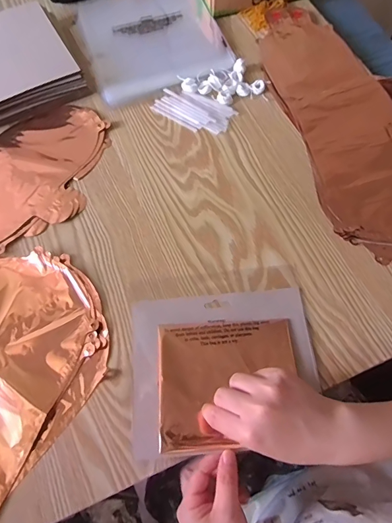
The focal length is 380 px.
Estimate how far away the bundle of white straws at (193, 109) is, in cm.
54.3
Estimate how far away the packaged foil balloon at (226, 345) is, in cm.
40.9
